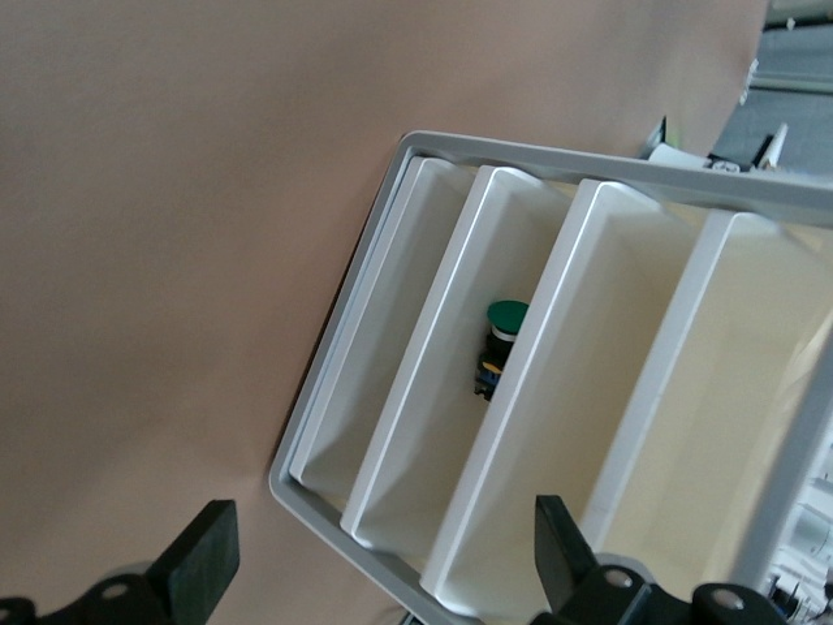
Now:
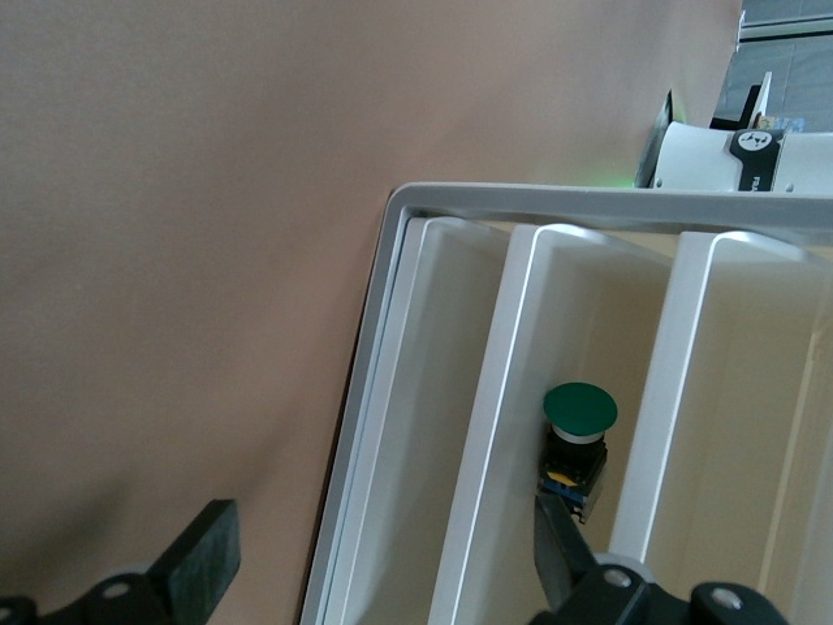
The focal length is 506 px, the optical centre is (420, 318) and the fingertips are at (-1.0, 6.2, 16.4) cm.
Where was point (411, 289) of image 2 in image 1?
[404, 209]
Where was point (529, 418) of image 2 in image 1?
[474, 319]
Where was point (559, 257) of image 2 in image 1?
[514, 200]
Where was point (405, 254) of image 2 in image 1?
[404, 182]
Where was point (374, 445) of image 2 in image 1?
[356, 320]
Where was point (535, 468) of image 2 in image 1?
[474, 361]
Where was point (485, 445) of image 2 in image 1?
[429, 325]
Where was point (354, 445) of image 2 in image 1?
[342, 319]
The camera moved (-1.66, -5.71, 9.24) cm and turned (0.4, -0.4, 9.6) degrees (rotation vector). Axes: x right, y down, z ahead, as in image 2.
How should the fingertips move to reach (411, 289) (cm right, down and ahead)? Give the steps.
Same point in image 1: (404, 209)
Lens distortion: small
With the camera's turn undone = (404, 209) rotated by (-0.4, 0.4, -9.6) degrees = (390, 217)
Disparity in y = 217 - 289 = -72 px
Pixels from centre = 217 - 318 = -101 px
Depth = (focal length * move down - pixels from centre * move ahead) / disparity = (506 * (-5.71) - (-101) * 9.24) / (-72) = (-2889.26 - (-933.24)) / (-72) = -1956.02 / (-72) = 27.2 cm
Right of the camera = (x - centre x) * depth / focal length = (411 - 420) * 27.2 / 506 = -0.5 cm
Down from the camera = (y - centre y) * depth / focal length = (289 - 318) * 27.2 / 506 = -1.6 cm
From the fingertips = (right, down, depth) - fingertips = (-0.5, -1.6, 27.2) - (-1.0, 6.2, 16.4) = (0.5, -7.8, 10.8) cm
Would closing now pinch that exact spot? no
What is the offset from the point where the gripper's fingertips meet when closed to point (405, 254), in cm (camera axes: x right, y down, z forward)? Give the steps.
Same point in image 1: (404, 182)
Lens distortion: small
With the camera's turn undone = (404, 182) rotated by (-0.4, 0.4, -9.6) degrees = (385, 190)
Disparity in y = 190 - 254 = -64 px
Pixels from centre = 190 - 318 = -128 px
Depth = (focal length * move down - pixels from centre * move ahead) / disparity = (506 * (-5.71) - (-128) * 9.24) / (-64) = (-2889.26 - (-1182.72)) / (-64) = -1706.54 / (-64) = 26.7 cm
Right of the camera = (x - centre x) * depth / focal length = (405 - 420) * 26.7 / 506 = -0.8 cm
Down from the camera = (y - centre y) * depth / focal length = (254 - 318) * 26.7 / 506 = -3.4 cm
From the fingertips = (right, down, depth) - fingertips = (-0.8, -3.4, 26.7) - (-1.0, 6.2, 16.4) = (0.2, -9.6, 10.3) cm
Would closing now pinch that exact spot? no
